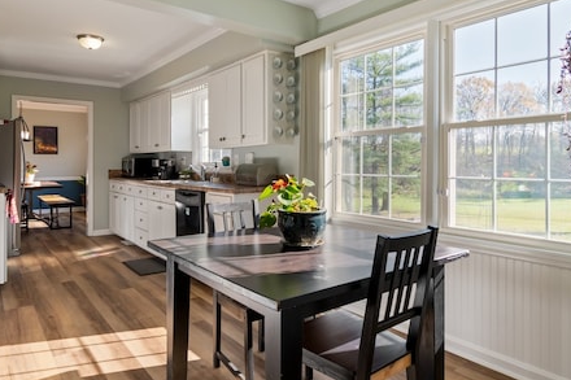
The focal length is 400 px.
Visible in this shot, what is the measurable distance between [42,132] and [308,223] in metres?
9.22

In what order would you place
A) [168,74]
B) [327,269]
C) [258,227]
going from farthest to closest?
[168,74]
[258,227]
[327,269]

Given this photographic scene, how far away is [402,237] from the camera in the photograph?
1471mm

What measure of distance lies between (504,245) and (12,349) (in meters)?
3.05

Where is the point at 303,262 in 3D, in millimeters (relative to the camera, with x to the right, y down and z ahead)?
(72, 302, 1738)

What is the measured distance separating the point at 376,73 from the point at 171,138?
11.0 ft

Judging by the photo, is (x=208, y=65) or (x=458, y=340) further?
(x=208, y=65)

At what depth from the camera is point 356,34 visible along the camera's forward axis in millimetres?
2977

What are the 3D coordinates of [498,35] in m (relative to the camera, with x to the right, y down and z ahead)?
(1.25, -0.91, 2.35)

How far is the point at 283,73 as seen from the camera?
3596 millimetres

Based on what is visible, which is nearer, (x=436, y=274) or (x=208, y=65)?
(x=436, y=274)

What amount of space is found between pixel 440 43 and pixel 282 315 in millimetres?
2106

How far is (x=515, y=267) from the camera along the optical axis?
2289mm

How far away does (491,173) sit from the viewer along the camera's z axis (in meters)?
2.44

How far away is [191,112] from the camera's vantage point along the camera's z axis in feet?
18.3

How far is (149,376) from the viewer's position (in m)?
2.33

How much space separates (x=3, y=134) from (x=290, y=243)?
464 cm

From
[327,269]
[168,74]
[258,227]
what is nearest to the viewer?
[327,269]

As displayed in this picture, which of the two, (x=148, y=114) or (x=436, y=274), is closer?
(x=436, y=274)

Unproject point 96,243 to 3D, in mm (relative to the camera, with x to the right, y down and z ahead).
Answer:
(-2740, 757, 5872)

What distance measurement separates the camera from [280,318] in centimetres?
133

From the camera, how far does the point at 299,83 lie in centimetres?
361

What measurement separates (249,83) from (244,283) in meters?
2.68
